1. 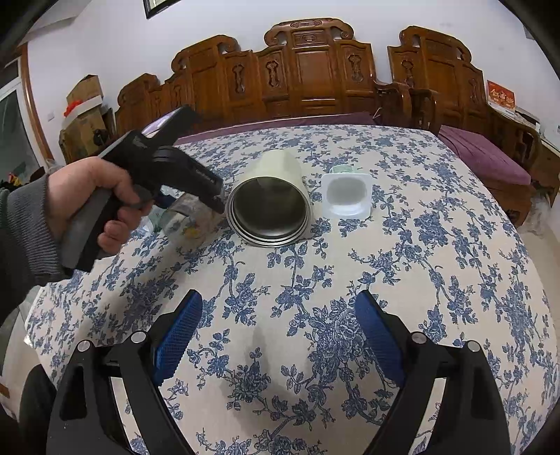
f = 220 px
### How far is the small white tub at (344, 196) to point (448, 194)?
20.5 cm.

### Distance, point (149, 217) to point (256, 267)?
20.7 cm.

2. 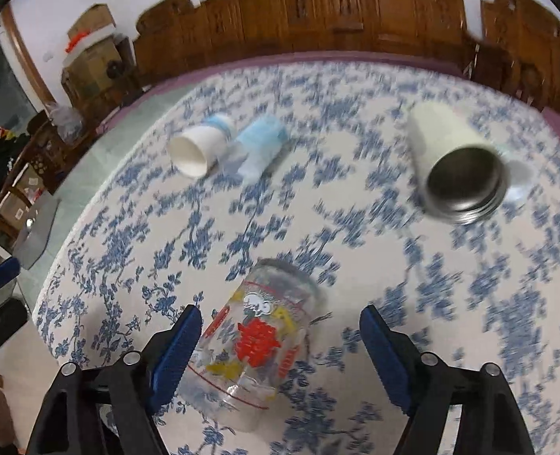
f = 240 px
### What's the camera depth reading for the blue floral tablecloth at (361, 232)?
21.5 cm.

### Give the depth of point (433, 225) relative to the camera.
20.2 cm.

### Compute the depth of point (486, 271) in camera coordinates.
16.1 cm.

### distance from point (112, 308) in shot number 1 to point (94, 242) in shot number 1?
14.6 cm.

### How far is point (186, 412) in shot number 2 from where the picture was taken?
14.7 cm.

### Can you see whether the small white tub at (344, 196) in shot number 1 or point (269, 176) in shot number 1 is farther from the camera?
The small white tub at (344, 196) in shot number 1.

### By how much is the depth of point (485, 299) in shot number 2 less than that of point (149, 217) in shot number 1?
15.8 cm.

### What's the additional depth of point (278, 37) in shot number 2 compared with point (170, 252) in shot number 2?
74.2 cm.

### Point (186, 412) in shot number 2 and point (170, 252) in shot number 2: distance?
16.7 cm.

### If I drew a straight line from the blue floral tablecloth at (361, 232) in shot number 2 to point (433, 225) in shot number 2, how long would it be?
7.5 cm.

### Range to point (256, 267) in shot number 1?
24.0 cm.

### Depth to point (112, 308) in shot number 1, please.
22.0 cm.

